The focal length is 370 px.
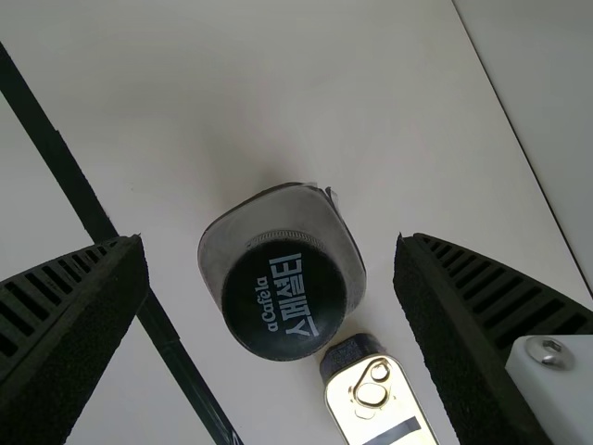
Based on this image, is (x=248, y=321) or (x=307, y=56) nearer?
(x=248, y=321)

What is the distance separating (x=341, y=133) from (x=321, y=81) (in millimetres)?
41

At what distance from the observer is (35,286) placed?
8.6 cm

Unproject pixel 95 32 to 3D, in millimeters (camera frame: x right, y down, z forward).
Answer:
(-144, -135, 257)

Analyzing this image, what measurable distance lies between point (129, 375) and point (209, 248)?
189 mm

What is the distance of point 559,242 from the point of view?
0.934 feet

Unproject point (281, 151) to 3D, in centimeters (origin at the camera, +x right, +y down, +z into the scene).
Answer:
(-1.2, -5.2, 26.9)

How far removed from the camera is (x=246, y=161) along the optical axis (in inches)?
10.58

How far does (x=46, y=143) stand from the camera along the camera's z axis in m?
0.261

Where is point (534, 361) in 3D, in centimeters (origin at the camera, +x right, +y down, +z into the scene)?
(4.0, 2.3, 6.0)

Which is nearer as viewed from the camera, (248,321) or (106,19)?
(248,321)

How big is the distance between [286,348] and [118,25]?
0.262 metres

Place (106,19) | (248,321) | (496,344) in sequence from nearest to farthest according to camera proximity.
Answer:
(496,344) → (248,321) → (106,19)

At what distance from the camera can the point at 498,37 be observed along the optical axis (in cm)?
25.0

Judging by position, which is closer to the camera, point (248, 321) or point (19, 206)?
point (248, 321)

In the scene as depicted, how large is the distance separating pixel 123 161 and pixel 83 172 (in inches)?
1.19

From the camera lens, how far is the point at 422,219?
278mm

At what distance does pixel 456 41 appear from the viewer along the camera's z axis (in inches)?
10.58

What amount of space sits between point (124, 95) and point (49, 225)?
11.0cm

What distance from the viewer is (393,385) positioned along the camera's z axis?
0.786 feet

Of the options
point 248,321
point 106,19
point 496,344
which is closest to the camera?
point 496,344

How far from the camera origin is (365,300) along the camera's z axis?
28.1 cm

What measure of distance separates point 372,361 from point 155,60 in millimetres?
258
